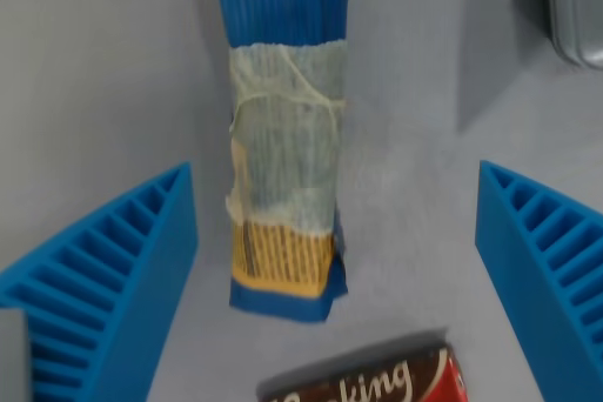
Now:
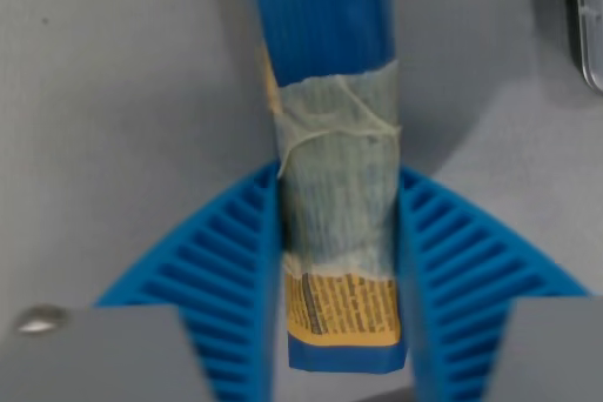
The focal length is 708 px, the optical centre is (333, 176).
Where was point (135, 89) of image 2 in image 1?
[153, 61]
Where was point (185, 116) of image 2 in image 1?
[197, 85]
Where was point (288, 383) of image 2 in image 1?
[291, 333]
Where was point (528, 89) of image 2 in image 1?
[506, 60]
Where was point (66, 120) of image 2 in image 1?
[91, 89]
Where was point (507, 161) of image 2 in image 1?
[488, 126]
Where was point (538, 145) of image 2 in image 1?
[517, 111]
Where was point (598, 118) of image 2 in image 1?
[571, 85]
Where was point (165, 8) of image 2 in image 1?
out of view
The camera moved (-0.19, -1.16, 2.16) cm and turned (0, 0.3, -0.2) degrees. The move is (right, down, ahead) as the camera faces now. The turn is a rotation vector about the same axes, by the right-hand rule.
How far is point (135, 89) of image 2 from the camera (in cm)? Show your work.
Match in image 1: (153, 61)
Lens distortion: small
Without the rotation = (153, 61) rotated by (0, -0.3, 0.2) degrees = (149, 60)
Shift in y = 60 - 89 = -29 px
Pixels from centre = 60 - 176 = -116 px
Depth = (focal length × move down - pixels from centre × move ahead) / shift = (708 × (-1.16) - (-116) × 2.16) / (-29) = (-821.28 - (-250.56)) / (-29) = -570.72 / (-29) = 19.7 cm
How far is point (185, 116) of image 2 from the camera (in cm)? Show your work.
Match in image 1: (197, 85)
Lens distortion: small
Without the rotation = (197, 85) rotated by (0, -0.3, 0.2) degrees = (193, 84)
Shift in y = 84 - 116 = -32 px
Pixels from centre = 84 - 176 = -92 px
Depth = (focal length × move down - pixels from centre × move ahead) / shift = (708 × (-1.16) - (-92) × 2.16) / (-32) = (-821.28 - (-198.72)) / (-32) = -622.56 / (-32) = 19.5 cm
